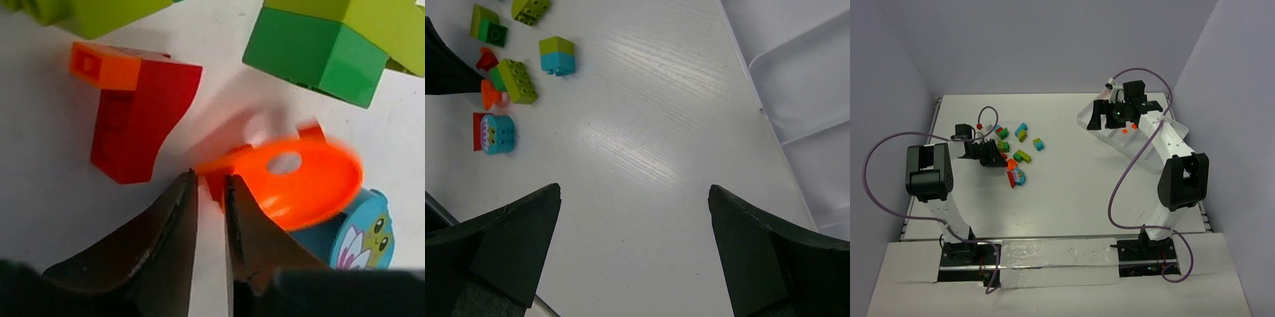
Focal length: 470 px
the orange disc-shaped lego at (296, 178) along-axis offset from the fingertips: 9 mm
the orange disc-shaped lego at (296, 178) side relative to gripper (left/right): right
